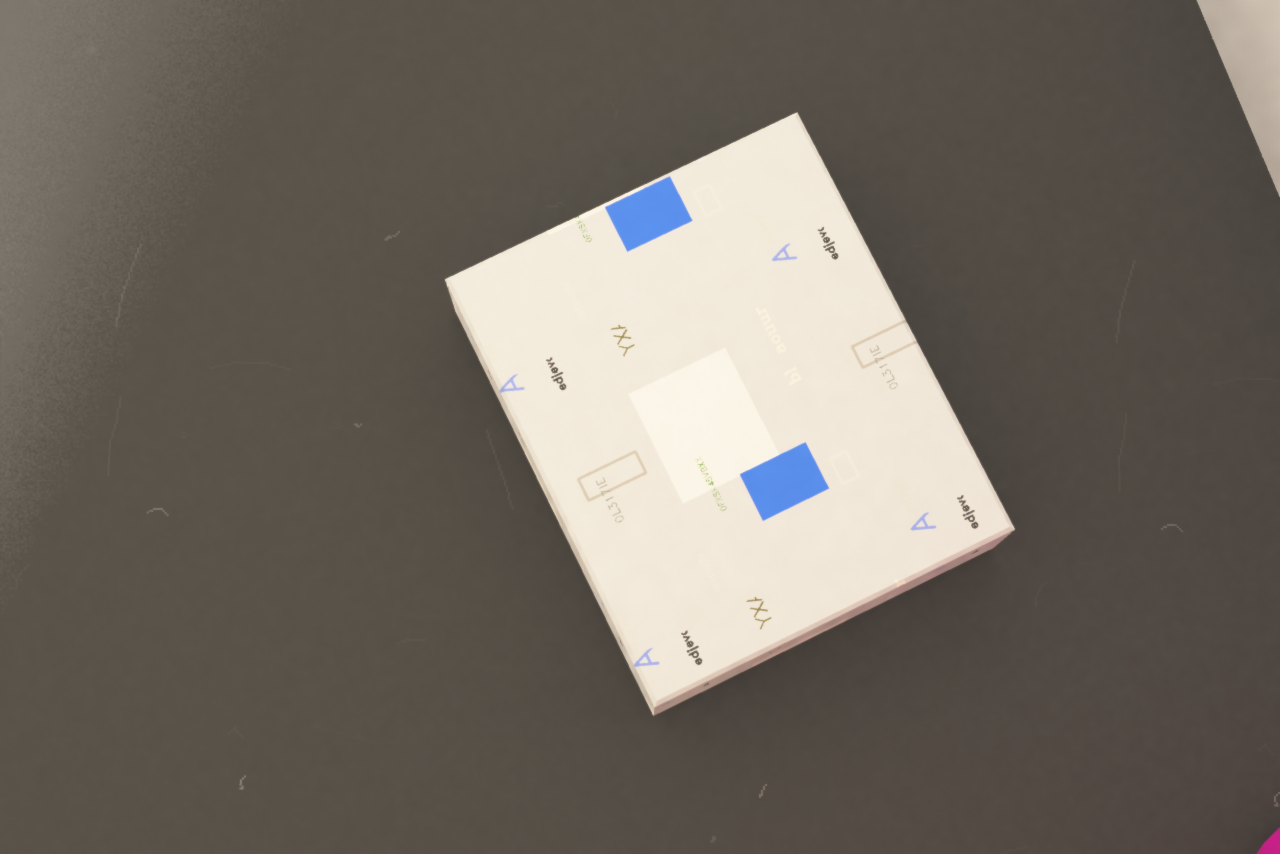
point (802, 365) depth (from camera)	0.433 m
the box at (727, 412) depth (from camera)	0.432 m
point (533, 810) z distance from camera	0.447 m
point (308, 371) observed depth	0.461 m
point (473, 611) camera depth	0.453 m
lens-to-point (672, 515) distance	0.428 m
